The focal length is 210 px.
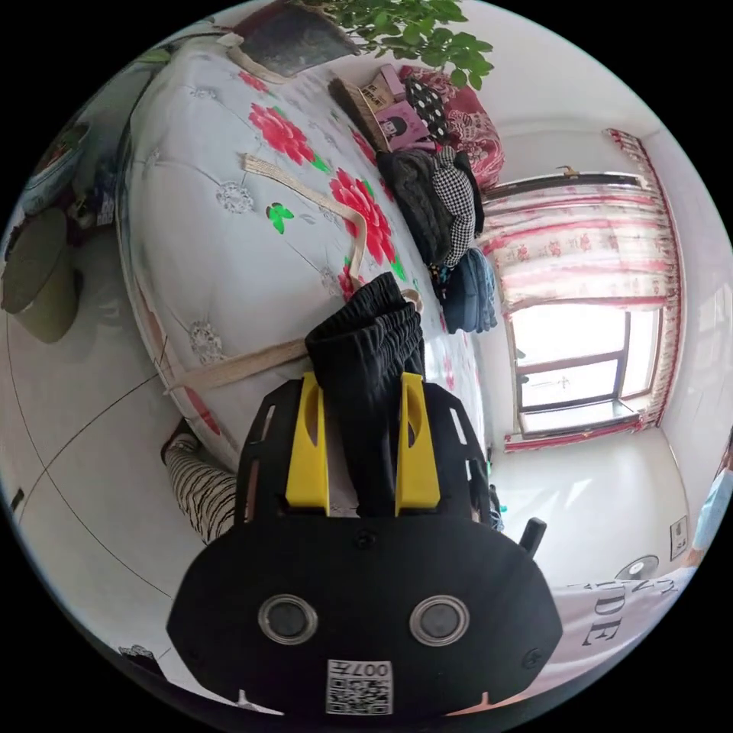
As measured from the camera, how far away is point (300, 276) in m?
0.176

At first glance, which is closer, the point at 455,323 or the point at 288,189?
the point at 288,189

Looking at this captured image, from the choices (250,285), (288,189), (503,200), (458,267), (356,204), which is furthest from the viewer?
(503,200)

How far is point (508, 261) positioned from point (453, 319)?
131.9 cm

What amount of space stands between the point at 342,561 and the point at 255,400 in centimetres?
12.2

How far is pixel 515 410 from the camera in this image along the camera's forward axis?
2.197 meters

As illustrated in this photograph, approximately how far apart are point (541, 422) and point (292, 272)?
3.090 metres

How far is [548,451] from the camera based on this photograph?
200.7 cm

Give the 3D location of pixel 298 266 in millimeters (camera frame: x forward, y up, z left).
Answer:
(174, 94, 63)

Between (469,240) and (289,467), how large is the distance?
2.588 ft

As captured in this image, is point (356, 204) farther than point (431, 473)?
Yes

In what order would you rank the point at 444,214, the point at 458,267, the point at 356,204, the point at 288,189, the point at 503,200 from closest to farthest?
the point at 288,189 < the point at 356,204 < the point at 444,214 < the point at 458,267 < the point at 503,200

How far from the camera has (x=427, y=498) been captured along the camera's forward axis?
0.060m

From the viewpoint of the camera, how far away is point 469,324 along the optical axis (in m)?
0.775

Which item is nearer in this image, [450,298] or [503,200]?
[450,298]

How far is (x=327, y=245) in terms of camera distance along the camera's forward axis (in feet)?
0.722

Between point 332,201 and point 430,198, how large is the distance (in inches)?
17.75

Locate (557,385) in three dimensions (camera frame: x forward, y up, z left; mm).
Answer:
(1988, -172, -2285)

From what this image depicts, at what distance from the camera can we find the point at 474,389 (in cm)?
143.9

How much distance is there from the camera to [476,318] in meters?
0.758

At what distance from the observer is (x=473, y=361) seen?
1.659 m

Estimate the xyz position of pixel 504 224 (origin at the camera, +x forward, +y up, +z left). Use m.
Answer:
(1.262, 1.172, -1.079)

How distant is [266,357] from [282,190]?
0.574 ft
